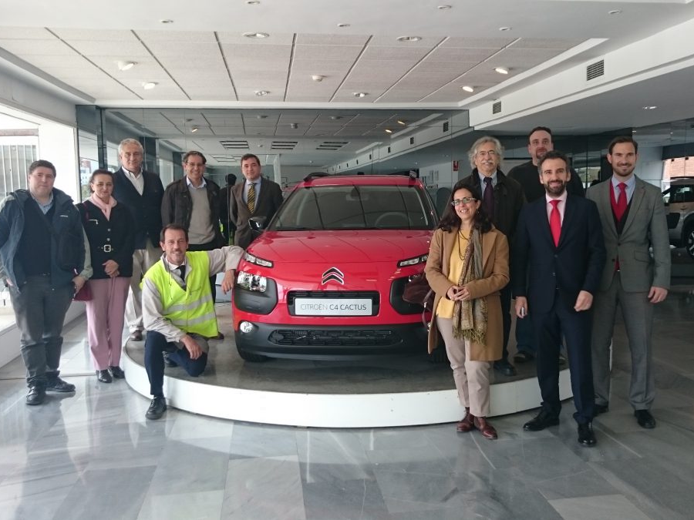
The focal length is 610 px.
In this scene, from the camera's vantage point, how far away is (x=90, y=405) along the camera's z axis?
12.7 feet

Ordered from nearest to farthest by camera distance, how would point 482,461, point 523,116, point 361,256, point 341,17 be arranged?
point 482,461 → point 361,256 → point 341,17 → point 523,116

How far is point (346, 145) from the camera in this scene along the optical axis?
11.6m

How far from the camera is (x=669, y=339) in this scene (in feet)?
17.9

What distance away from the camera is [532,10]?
470 cm

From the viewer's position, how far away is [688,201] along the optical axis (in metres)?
10.1

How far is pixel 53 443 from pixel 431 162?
8975 millimetres

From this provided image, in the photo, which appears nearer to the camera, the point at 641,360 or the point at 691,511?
the point at 691,511

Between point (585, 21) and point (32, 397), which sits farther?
point (585, 21)

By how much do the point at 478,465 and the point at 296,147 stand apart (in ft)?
29.2

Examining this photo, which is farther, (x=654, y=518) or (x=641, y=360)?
(x=641, y=360)

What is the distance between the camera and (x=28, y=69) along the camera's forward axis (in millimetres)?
6939

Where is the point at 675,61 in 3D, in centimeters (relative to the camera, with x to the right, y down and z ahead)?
(306, -185, 552)

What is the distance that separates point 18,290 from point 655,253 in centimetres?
371

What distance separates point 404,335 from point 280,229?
133 centimetres

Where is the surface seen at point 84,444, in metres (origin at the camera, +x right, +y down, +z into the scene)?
(-1.39, 0.98, 3.28)

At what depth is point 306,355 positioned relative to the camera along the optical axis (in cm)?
340

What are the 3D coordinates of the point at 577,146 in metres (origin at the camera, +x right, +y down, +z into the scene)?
(4.40, -2.16, 11.37)

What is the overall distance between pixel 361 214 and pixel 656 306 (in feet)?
15.6

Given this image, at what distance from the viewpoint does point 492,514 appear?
241 centimetres

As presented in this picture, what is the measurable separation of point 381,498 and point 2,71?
653 cm

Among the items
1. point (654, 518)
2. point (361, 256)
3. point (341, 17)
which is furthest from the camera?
point (341, 17)

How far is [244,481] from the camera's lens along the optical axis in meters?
2.77
